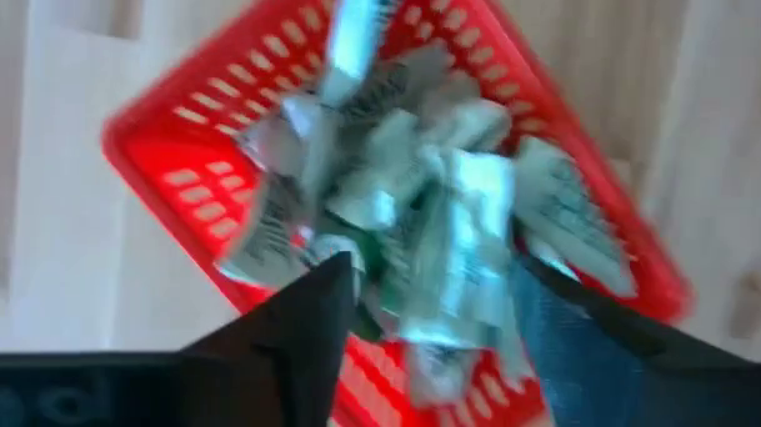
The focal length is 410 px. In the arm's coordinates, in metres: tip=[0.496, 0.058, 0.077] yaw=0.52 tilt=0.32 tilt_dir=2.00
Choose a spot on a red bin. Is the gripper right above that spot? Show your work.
Red bin: at (143, 152)
Going straight down, the gripper lands at: (434, 267)
Gap right in the image ≈ -0.086 m
Gap up in the image ≈ 0.035 m
Image right, in the arm's axes = (cos(yaw), sin(yaw)) = (cos(0.52), sin(0.52)) = (0.868, 0.497)
Image up, in the arm's axes = (-sin(yaw), cos(yaw)) = (-0.497, 0.868)
Move = gap right × image right + gap up × image up = -0.086 × (0.868, 0.497) + 0.035 × (-0.497, 0.868) = (-0.092, -0.012) m
Target = tip + move = (0.496, 0.058) + (-0.092, -0.012) = (0.404, 0.046) m
Distance to move = √((-0.092)² + (-0.012)²) = 0.093 m
Lined up (within 0.02 m)? 0.093 ≥ 0.02, so no
